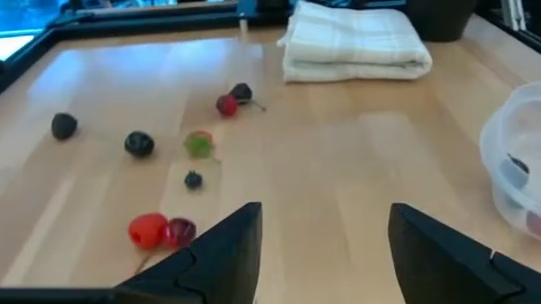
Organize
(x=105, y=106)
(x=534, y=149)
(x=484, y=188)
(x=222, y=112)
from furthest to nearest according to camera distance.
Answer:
(x=105, y=106)
(x=222, y=112)
(x=534, y=149)
(x=484, y=188)

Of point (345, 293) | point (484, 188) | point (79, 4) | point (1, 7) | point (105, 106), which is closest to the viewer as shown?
point (345, 293)

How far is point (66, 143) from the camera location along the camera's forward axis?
1.241ft

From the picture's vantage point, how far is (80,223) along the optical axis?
29.0 centimetres

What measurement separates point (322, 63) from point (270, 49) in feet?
0.422

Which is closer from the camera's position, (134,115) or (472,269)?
(472,269)

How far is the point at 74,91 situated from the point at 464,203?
45.1 centimetres

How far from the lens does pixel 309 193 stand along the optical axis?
296 mm

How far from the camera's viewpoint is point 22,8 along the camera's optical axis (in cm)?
279.9

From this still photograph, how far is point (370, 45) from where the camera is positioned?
1.407 ft

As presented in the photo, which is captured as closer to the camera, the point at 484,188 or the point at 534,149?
the point at 484,188

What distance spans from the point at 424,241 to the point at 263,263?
0.180 m

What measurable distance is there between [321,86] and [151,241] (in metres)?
0.268

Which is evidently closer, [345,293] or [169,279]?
[169,279]

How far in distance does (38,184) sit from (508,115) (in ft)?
1.321

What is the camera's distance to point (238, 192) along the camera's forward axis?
0.998ft

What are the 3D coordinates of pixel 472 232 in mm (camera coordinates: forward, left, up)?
(252, -143, -57)

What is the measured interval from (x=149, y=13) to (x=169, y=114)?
332 mm

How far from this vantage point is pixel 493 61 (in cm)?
46.6

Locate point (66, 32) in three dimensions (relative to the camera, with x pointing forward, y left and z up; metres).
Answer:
(0.620, 0.330, 0.193)

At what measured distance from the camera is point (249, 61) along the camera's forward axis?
1.675 ft

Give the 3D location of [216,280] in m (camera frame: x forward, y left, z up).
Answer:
(0.065, 0.009, -0.022)

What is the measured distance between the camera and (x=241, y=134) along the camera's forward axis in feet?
1.214
